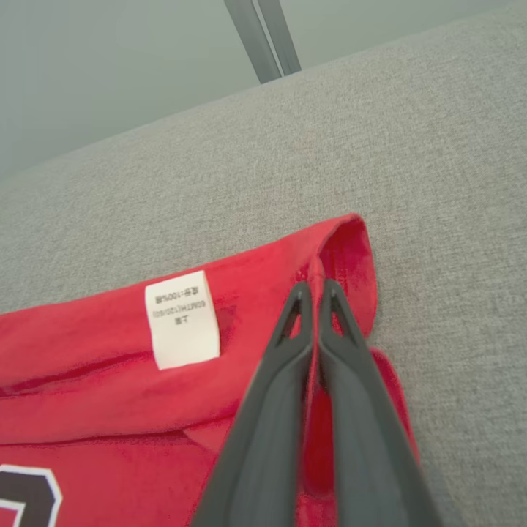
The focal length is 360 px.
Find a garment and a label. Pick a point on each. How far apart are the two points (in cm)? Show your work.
Garment: at (28, 425), depth ≈ 15.3 cm
Label: at (181, 309), depth ≈ 12.8 cm
Offset in the image plane ≈ 9.4 cm
Depth offset = 15.3 − 12.8 = 2.5 cm
Straight-line distance = √(offset in the image plane² + depth offset²) = √(9.4² + 2.5²) = 9.7 cm
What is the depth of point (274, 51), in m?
0.577
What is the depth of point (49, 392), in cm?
15.8
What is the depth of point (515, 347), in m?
0.121
